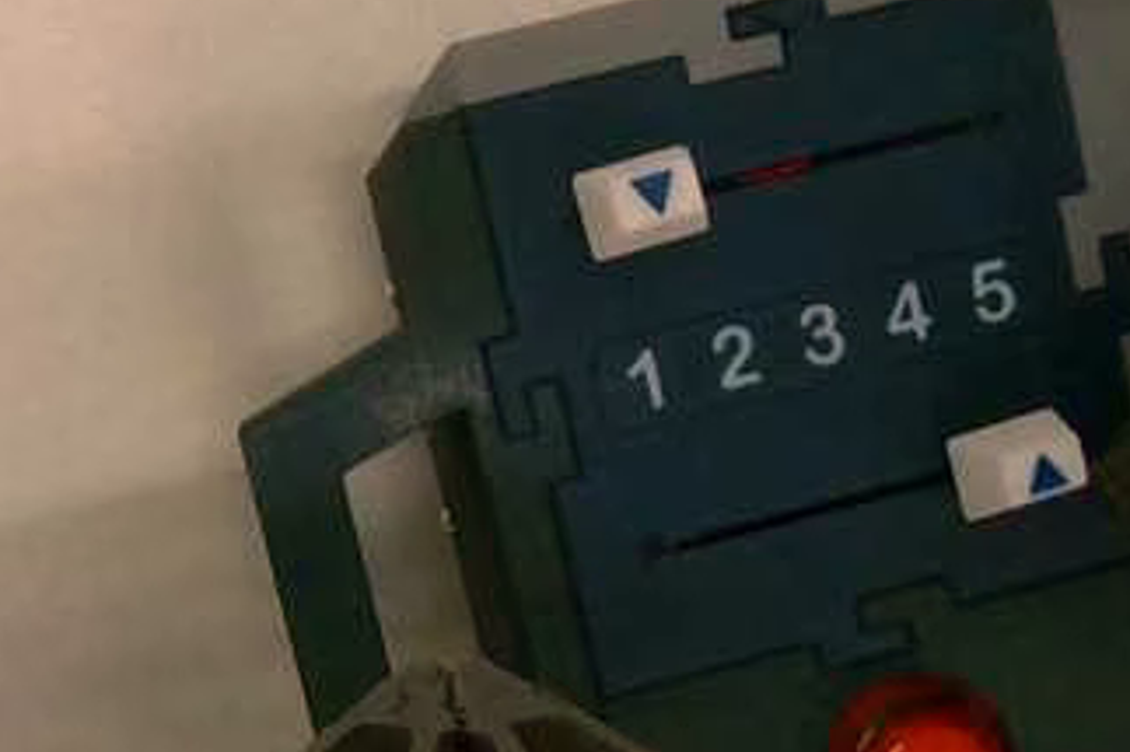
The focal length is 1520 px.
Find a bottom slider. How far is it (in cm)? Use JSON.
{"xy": [1012, 473], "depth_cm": 24.6}
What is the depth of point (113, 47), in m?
0.327
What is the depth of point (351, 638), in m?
0.251
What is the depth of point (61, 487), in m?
0.333
